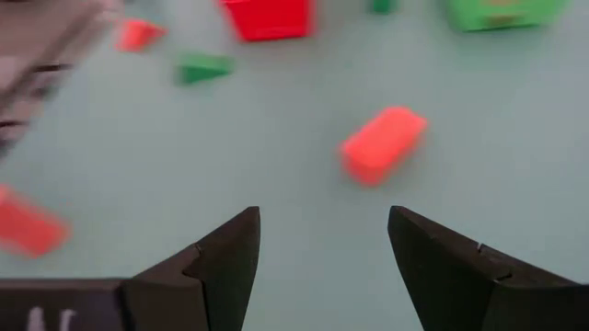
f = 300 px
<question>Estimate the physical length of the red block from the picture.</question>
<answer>about 70 mm</answer>
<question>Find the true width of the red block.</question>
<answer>about 42 mm</answer>
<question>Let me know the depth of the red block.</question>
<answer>about 220 mm</answer>
